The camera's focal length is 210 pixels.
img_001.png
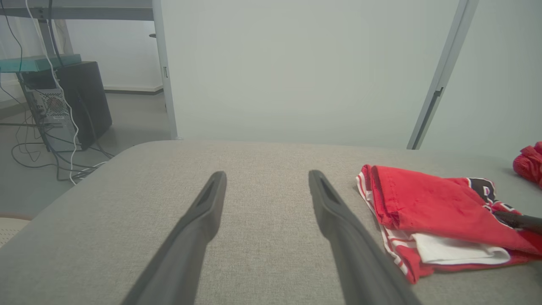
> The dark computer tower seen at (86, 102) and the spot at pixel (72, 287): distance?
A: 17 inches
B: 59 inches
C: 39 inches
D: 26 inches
B: 59 inches
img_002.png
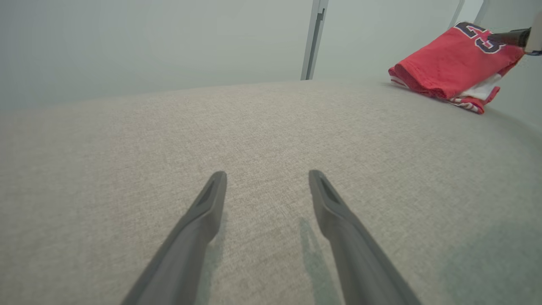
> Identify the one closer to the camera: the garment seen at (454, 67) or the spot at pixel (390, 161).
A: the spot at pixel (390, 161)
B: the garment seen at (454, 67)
A: the spot at pixel (390, 161)
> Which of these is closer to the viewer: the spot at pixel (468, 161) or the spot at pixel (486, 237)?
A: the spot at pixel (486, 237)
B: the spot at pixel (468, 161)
A: the spot at pixel (486, 237)
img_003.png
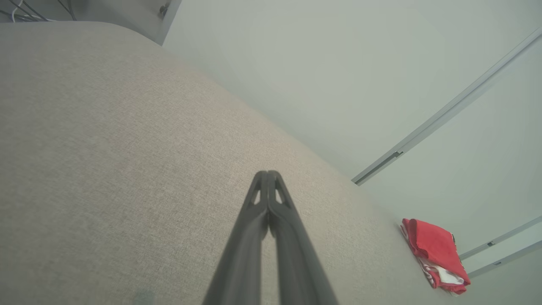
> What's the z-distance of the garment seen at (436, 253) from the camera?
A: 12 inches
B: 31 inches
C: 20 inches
C: 20 inches
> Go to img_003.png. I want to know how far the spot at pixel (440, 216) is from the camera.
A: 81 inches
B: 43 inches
B: 43 inches
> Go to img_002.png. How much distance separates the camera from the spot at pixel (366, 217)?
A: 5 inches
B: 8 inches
A: 5 inches
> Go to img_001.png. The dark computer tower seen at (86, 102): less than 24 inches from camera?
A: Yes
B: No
B: No
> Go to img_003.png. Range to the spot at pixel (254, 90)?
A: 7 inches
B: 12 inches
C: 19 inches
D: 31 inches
D: 31 inches
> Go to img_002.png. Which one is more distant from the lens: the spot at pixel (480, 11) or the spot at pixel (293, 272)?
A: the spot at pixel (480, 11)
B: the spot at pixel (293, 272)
A: the spot at pixel (480, 11)
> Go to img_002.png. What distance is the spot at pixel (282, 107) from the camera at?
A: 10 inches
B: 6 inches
A: 10 inches
